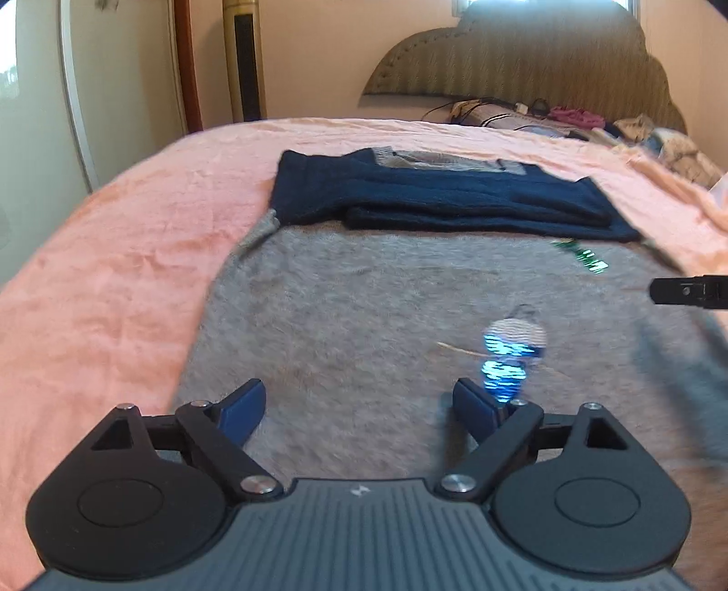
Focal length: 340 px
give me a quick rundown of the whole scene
A grey garment is spread out flat on a pink bedspread, with a dark navy folded part across its far end. A curved headboard and a pile of assorted cloth items are at the back. Black gripper parts stick in from the bottom of the frame.
How far does the camera sit from the point at (364,300) (centimeters)? Tell me briefly.
It's about 20.1 cm away.
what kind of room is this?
a bedroom
Taking depth into account, what's the distance between the spot at pixel (357,575) and the spot at pixel (476,36) (centimeters)? Tell me briefly.
Estimated: 158.5 cm.
how far is it the point at (364,300) to the pink bedspread at (114,255)
(in centimeters) Tell me briefly.
Around 23.4 cm.
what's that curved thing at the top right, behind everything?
It looks like a brown headboard with a wavy top edge.
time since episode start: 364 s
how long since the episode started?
It's been 364 s since the episode started.
